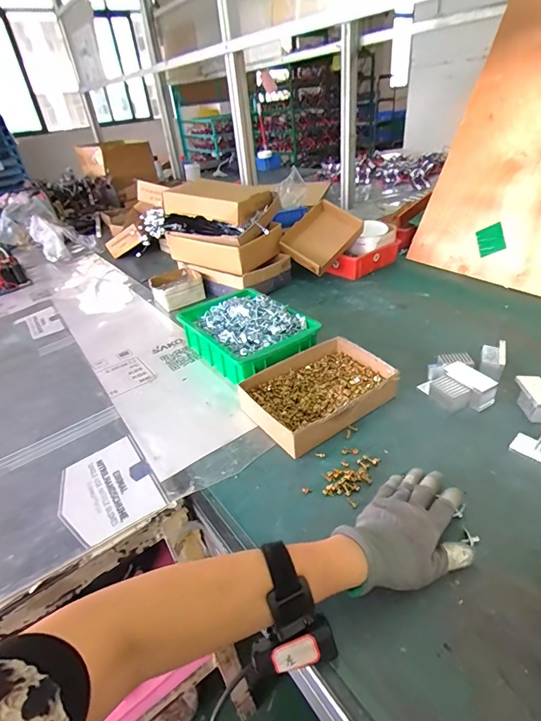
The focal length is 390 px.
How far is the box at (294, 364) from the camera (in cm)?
58.8
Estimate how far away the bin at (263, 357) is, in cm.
71.9
